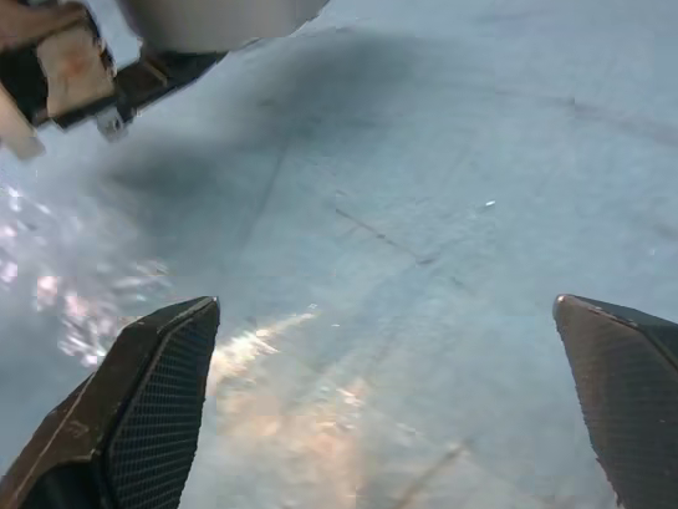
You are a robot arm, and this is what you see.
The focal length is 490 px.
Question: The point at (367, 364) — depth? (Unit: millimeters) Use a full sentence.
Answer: The point at (367, 364) appears at a camera distance of 155 mm.

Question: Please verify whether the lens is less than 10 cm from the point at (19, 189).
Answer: no

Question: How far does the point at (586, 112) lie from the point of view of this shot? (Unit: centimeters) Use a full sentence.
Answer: The depth of the point at (586, 112) is 19 cm.

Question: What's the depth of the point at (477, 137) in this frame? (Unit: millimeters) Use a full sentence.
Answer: The point at (477, 137) is at a depth of 201 mm.

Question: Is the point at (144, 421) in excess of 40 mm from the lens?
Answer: yes

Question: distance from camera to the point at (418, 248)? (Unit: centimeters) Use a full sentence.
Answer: In camera coordinates, the point at (418, 248) has a depth of 18 cm.

